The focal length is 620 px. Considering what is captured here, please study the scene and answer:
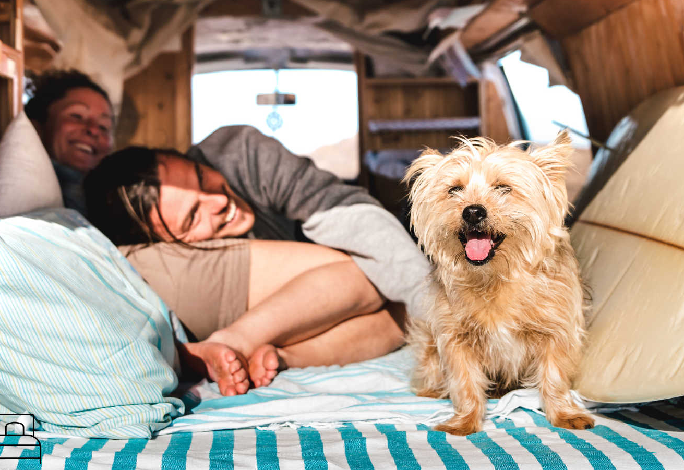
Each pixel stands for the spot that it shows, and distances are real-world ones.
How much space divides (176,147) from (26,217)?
3357 millimetres

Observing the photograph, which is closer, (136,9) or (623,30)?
(623,30)

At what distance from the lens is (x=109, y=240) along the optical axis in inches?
86.2

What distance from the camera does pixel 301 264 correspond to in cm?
233

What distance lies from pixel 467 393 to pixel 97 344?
35.5 inches

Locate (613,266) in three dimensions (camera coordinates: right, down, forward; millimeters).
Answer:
(781, 90, 1777)

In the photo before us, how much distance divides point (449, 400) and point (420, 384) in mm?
118

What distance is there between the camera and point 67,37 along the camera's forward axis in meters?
3.82

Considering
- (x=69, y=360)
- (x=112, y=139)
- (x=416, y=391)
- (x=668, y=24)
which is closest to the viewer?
(x=69, y=360)

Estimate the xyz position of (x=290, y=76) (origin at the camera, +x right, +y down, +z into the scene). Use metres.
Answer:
(-0.42, -1.30, 5.08)

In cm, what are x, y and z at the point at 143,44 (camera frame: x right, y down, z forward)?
(-139, -134, 438)

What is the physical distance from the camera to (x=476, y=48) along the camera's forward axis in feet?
13.9

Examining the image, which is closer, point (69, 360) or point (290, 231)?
point (69, 360)

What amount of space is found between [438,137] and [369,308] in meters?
3.06

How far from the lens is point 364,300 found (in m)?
2.27

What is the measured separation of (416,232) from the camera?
1.70 metres

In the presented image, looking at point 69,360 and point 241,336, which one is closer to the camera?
point 69,360

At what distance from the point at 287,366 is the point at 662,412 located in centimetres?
115

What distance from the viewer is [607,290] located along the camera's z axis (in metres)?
1.74

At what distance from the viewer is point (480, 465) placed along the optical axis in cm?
127

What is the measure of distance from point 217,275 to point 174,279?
0.15 meters

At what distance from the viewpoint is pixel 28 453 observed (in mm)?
1329

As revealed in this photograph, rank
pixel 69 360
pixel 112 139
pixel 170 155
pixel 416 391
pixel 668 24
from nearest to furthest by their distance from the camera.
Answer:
pixel 69 360, pixel 416 391, pixel 668 24, pixel 170 155, pixel 112 139
